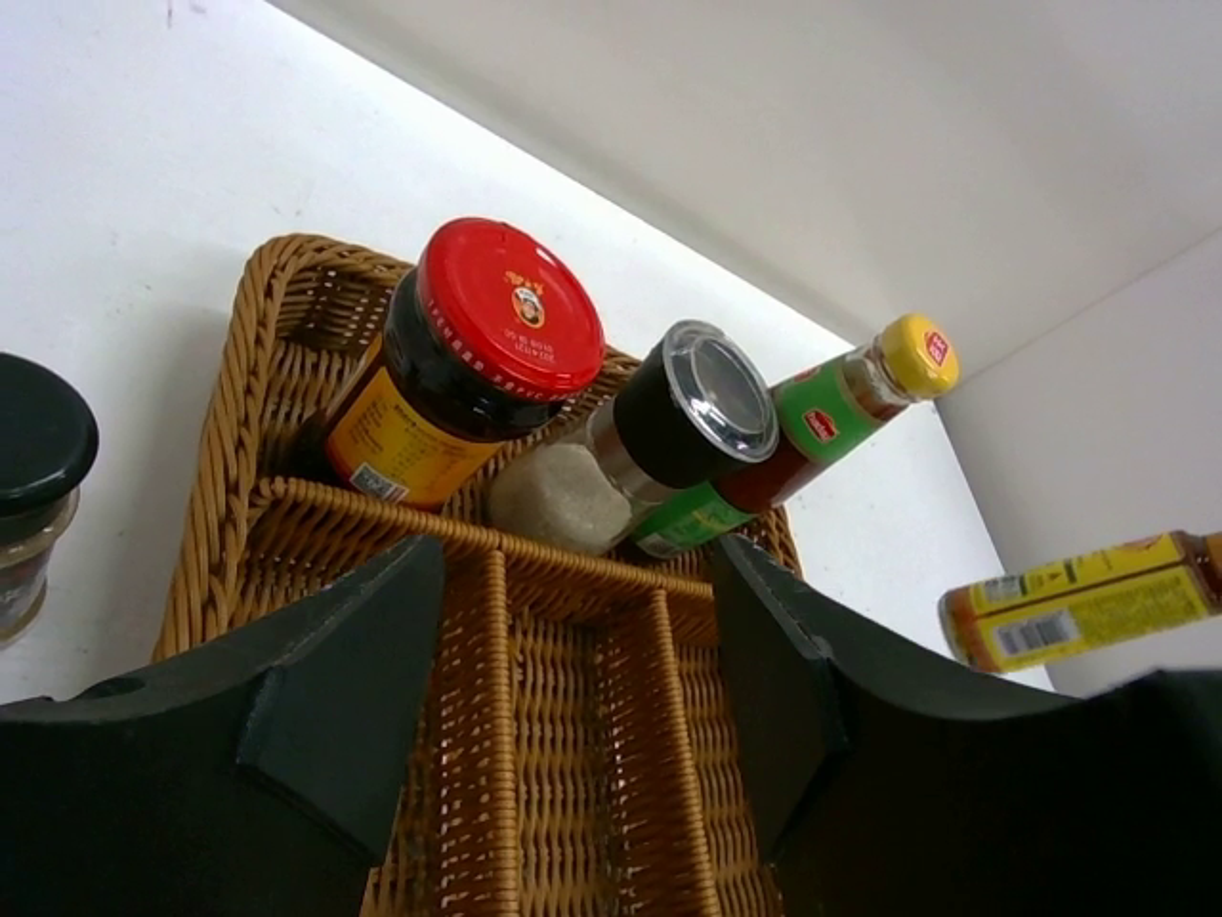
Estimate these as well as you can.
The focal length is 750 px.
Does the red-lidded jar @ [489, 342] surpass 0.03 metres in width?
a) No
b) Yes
b
